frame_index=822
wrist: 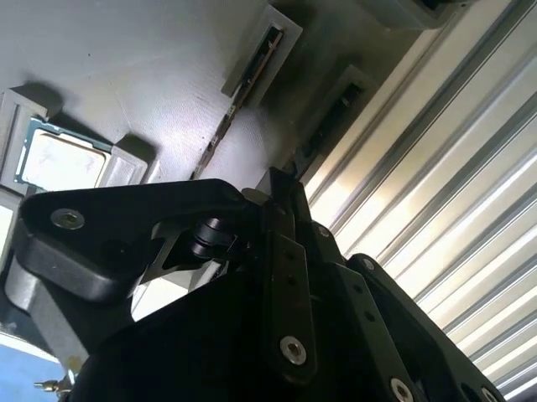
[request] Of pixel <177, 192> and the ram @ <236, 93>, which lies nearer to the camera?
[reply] Pixel <177, 192>
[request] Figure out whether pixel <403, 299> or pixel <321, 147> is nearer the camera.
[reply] Pixel <403, 299>
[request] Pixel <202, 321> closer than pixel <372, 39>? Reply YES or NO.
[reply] YES
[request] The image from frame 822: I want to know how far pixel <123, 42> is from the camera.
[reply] 0.139 meters
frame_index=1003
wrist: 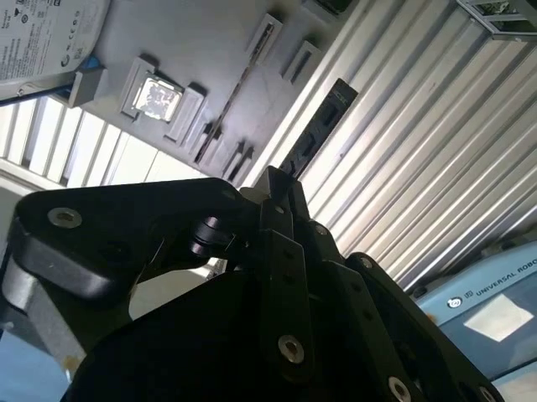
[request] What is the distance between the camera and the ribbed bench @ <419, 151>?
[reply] 0.332 meters
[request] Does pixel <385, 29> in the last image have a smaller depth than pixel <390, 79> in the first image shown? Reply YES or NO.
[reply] NO
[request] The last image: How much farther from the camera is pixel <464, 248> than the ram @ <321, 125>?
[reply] 0.247 meters
